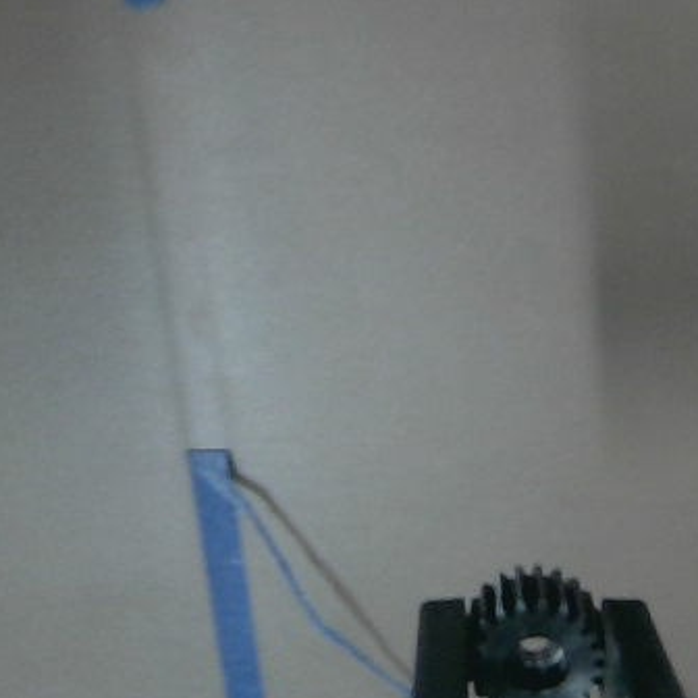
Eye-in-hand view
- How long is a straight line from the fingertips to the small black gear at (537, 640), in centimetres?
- 0.6 cm
